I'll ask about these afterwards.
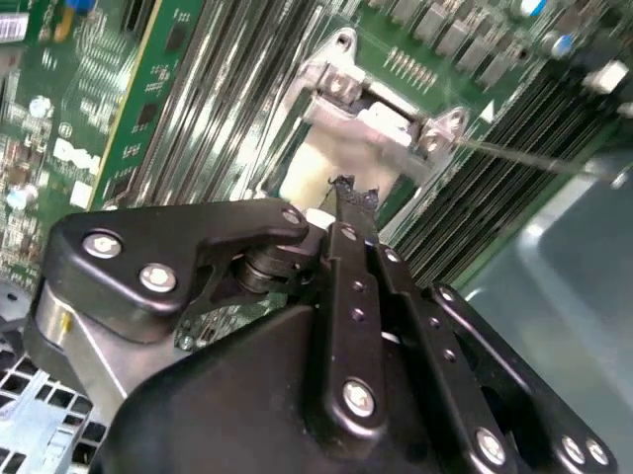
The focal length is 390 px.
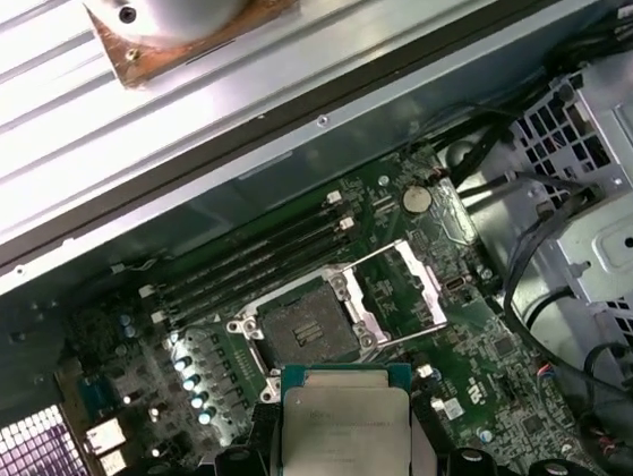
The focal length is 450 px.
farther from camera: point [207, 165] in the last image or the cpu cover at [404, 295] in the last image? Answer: the cpu cover at [404, 295] in the last image
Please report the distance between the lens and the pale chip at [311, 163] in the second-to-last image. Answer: Somewhere near 16.3 centimetres.
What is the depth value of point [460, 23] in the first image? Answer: Looks like 14.0 centimetres.
